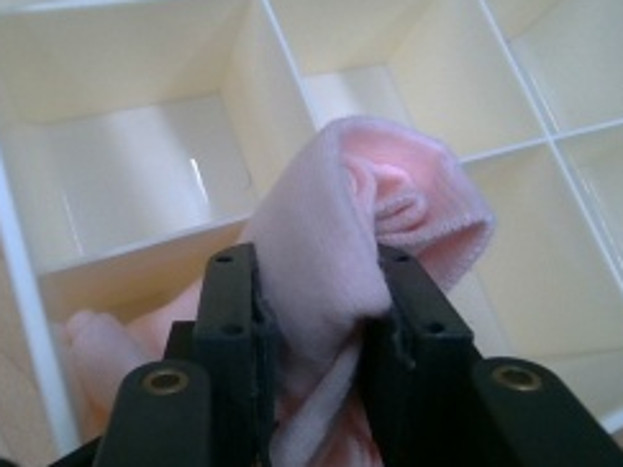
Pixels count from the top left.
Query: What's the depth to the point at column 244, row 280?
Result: 8.6 cm
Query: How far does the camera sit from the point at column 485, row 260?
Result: 18.2 cm
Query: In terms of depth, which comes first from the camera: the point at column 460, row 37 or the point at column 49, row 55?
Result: the point at column 49, row 55
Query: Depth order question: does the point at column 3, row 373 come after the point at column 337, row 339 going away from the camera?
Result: yes
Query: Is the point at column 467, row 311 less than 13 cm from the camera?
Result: no
